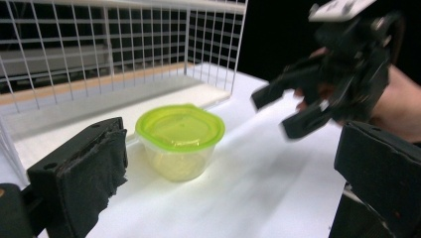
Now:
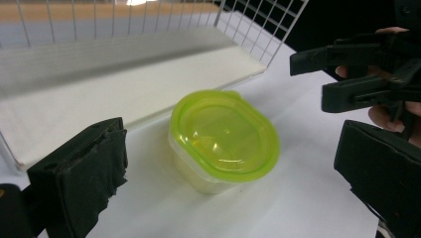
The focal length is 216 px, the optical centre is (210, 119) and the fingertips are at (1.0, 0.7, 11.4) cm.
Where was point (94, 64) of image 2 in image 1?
[86, 112]
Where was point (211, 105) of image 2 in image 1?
[169, 115]
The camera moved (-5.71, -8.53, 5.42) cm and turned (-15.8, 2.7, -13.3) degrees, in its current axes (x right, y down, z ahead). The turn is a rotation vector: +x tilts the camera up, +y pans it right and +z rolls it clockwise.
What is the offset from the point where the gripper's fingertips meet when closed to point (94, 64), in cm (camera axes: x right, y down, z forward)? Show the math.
Same point in image 1: (86, 112)
Lens distortion: small
With the camera's turn undone = (86, 112) rotated by (15.8, -2.7, 13.3) degrees = (76, 16)
Shift in y = 16 - 64 = -48 px
Pixels from centre = 16 - 119 = -103 px
Depth = (focal length * move down - pixels from centre * move ahead) / shift = (216 * (-8.53) - (-103) * 5.42) / (-48) = (-1842.48 - (-558.26)) / (-48) = -1284.22 / (-48) = 26.8 cm
Right of the camera = (x - centre x) * depth / focal length = (94 - 210) * 26.8 / 216 = -14.4 cm
Down from the camera = (y - centre y) * depth / focal length = (64 - 119) * 26.8 / 216 = -6.8 cm
From the fingertips = (right, down, depth) - fingertips = (-14.4, -6.8, 26.8) - (1.0, 0.7, 11.4) = (-15.4, -7.5, 15.4) cm
Is that point where the fingertips would close? no
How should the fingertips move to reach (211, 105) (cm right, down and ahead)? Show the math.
Same point in image 1: (169, 115)
Lens distortion: small
With the camera's turn undone = (169, 115) rotated by (15.8, -2.7, 13.3) degrees = (165, 42)
Shift in y = 42 - 105 = -63 px
Pixels from centre = 42 - 119 = -77 px
Depth = (focal length * move down - pixels from centre * move ahead) / shift = (216 * (-8.53) - (-77) * 5.42) / (-63) = (-1842.48 - (-417.34)) / (-63) = -1425.14 / (-63) = 22.6 cm
Right of the camera = (x - centre x) * depth / focal length = (211 - 210) * 22.6 / 216 = 0.1 cm
Down from the camera = (y - centre y) * depth / focal length = (105 - 119) * 22.6 / 216 = -1.5 cm
From the fingertips = (right, down, depth) - fingertips = (0.1, -1.5, 22.6) - (1.0, 0.7, 11.4) = (-0.9, -2.2, 11.2) cm
Is that point where the fingertips would close? no
